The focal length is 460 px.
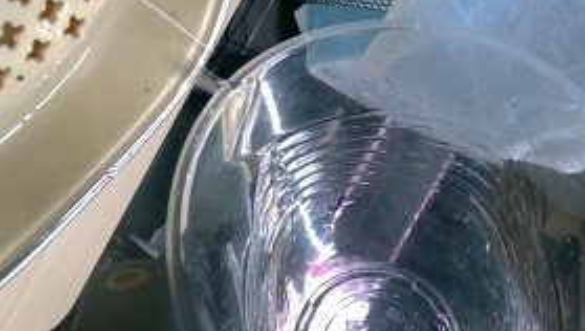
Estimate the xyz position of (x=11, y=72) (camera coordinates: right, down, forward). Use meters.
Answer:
(-0.067, -0.022, 0.116)

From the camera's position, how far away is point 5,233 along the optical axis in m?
0.113

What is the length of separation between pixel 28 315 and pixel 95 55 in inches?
17.05

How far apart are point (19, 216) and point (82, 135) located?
0.027m

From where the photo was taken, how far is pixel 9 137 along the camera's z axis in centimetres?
12.2

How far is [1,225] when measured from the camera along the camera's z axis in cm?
11.4

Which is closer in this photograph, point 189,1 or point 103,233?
point 189,1

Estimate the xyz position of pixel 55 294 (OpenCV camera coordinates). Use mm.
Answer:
(-250, 137, 513)

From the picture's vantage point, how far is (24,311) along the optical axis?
460 mm

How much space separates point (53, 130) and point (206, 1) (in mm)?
58

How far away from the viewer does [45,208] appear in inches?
4.73

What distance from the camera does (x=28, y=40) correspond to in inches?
4.51

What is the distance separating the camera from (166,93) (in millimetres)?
146

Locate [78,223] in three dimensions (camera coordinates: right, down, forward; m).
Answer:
(-0.203, 0.055, 0.460)

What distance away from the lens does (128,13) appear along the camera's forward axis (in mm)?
139

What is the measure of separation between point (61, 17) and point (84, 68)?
1.9 cm

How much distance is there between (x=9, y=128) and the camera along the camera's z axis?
0.122 meters

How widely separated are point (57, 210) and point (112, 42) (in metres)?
0.051

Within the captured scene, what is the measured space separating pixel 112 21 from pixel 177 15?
0.061 feet
